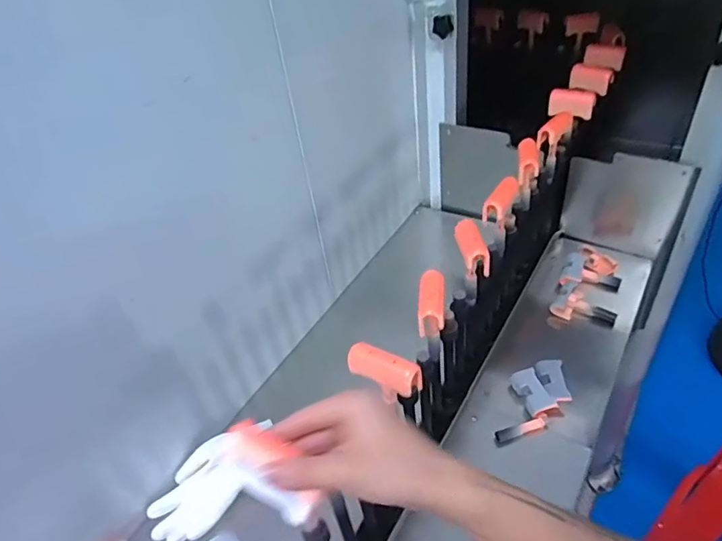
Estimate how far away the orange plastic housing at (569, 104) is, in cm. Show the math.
Edges: (548, 101), (594, 107)
True size ≈ 8.2 cm
Size in pixels = √((594 − 548)² + (107 − 101)²) = 46 px
Focal length ≈ 530 px
Depth = focal length × true size ÷ size in pixels = 530 × 8.2 ÷ 46 = 94.5 cm
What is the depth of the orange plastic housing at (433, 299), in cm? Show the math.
Edges: (431, 269), (431, 338)
True size ≈ 8.1 cm
Size in pixels = 338 − 269 = 69 px
Depth = focal length × true size ÷ size in pixels = 530 × 8.1 ÷ 69 = 62.2 cm
